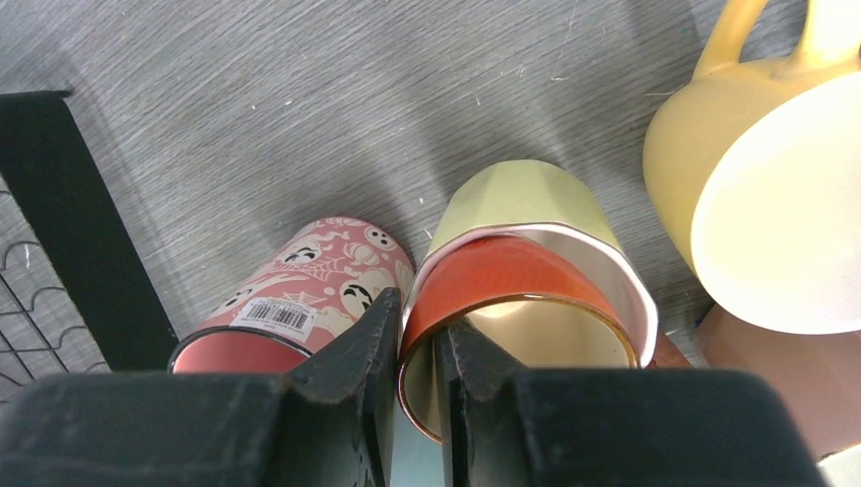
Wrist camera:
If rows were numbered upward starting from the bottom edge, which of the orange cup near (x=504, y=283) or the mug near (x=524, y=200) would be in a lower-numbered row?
The orange cup
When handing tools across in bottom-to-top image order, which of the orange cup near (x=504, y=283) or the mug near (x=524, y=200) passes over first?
The orange cup
